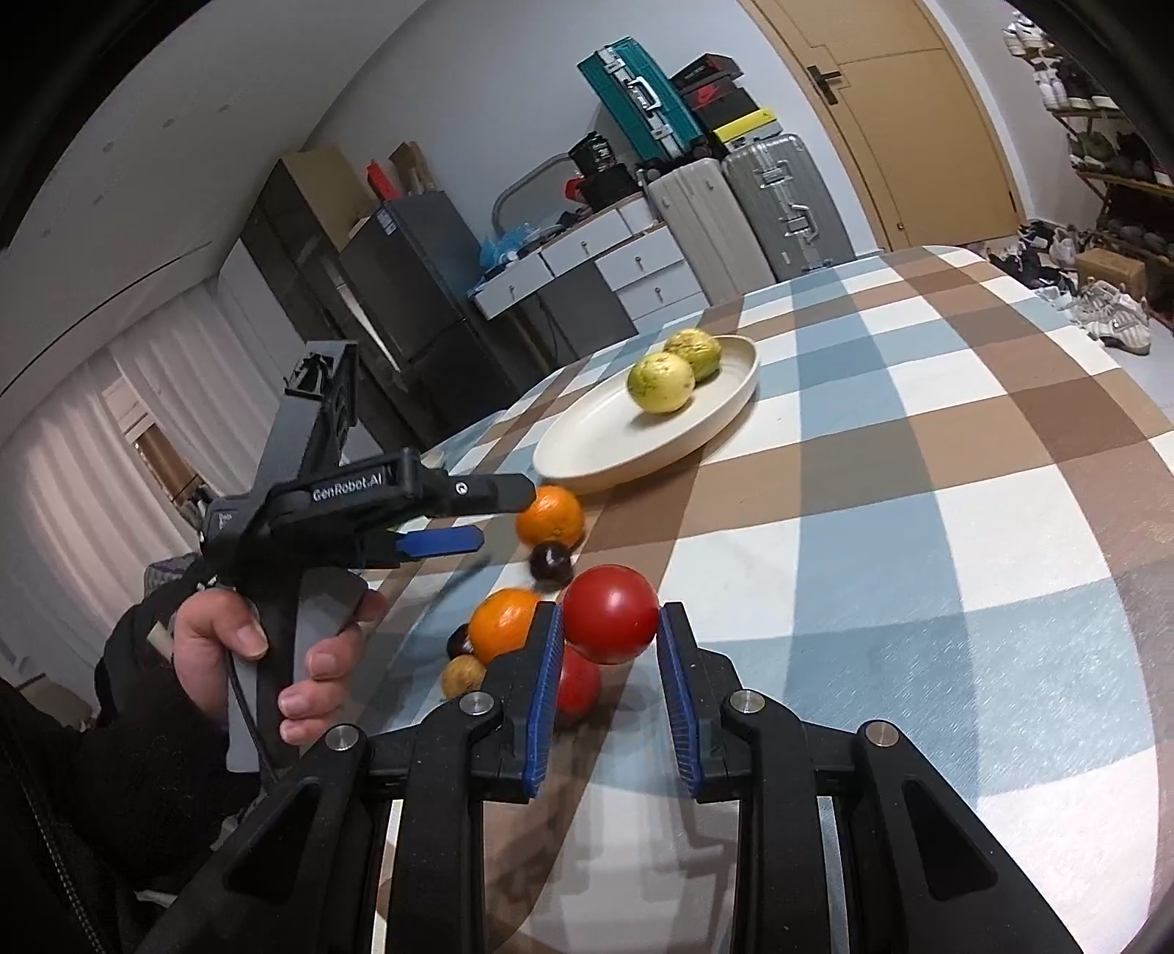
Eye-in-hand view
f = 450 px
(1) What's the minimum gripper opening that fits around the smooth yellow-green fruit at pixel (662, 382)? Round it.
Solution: Approx. 5 centimetres.
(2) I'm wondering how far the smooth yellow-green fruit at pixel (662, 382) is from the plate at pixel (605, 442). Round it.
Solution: Approx. 8 centimetres.
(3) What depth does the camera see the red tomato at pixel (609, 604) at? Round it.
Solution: Approx. 12 centimetres.
